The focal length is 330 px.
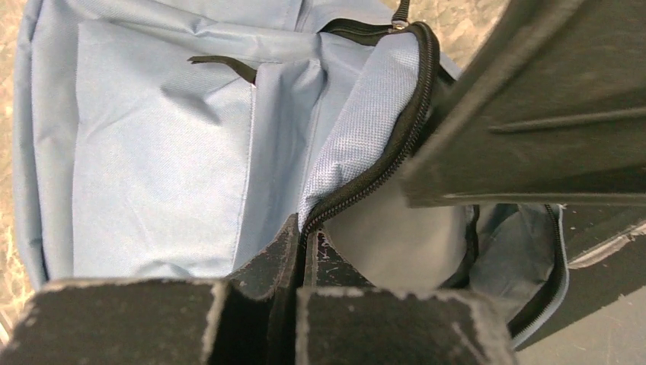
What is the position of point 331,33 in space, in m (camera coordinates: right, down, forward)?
(0.008, -0.128, 0.278)

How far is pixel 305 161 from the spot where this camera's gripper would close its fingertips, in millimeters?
120

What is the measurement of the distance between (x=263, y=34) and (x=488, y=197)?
237 millimetres

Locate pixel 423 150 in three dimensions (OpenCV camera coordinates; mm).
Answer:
(33, -11, 107)

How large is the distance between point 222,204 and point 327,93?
11.9cm

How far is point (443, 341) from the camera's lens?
30 millimetres

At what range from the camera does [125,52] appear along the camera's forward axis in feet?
0.865

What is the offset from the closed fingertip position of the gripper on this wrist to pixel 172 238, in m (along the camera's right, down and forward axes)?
(-0.106, 0.023, 0.096)

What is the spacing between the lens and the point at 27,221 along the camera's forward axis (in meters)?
0.275

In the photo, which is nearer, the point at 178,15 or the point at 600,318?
the point at 178,15

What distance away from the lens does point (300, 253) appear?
0.098 m

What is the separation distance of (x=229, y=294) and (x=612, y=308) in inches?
16.59

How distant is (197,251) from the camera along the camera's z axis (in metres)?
0.240

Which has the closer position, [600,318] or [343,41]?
[343,41]

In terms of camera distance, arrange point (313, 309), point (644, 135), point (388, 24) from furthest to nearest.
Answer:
1. point (388, 24)
2. point (644, 135)
3. point (313, 309)

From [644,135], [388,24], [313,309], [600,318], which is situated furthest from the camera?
[600,318]

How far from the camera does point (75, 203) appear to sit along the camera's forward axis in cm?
27.4

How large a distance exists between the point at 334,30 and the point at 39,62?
243 mm

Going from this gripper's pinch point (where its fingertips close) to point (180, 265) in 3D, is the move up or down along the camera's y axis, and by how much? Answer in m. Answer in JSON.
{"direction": "down", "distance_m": 0.043}

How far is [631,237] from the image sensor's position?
30.9 cm

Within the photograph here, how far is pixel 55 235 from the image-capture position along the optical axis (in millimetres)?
276

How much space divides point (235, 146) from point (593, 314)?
37.3 centimetres

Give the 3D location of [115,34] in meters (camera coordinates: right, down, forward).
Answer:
(-0.171, -0.124, 0.269)

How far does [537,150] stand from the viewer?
0.314 feet

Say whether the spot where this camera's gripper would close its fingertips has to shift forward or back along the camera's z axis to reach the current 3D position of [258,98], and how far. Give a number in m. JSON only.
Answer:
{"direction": "forward", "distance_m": 0.090}

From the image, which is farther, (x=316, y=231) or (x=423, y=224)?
(x=423, y=224)

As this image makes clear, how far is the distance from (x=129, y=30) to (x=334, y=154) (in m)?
0.262
